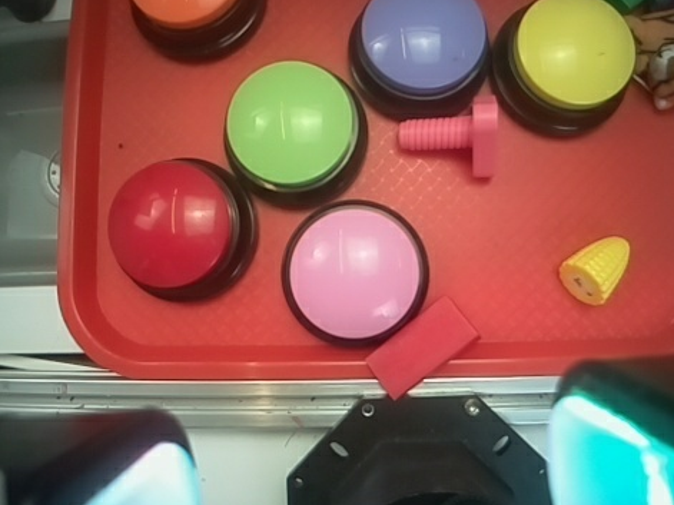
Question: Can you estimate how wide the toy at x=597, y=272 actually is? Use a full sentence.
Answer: The width across the toy at x=597, y=272 works out to 3.0 cm.

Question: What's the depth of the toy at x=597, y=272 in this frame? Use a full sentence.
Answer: From where the picture was taken, the toy at x=597, y=272 is about 26.6 cm away.

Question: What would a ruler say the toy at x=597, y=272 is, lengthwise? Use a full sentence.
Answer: The estimate for the length of the toy at x=597, y=272 is 4.6 cm.

